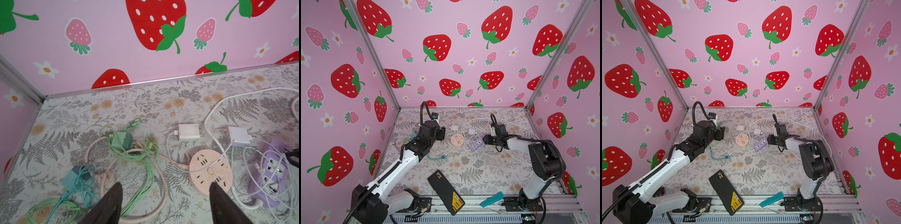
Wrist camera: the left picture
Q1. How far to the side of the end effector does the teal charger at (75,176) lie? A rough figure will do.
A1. Left: 22 centimeters

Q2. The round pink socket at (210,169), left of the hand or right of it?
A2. Right

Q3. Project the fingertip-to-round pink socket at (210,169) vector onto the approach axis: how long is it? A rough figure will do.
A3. Around 15 centimeters

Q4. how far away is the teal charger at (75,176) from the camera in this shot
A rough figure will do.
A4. Around 30 centimeters

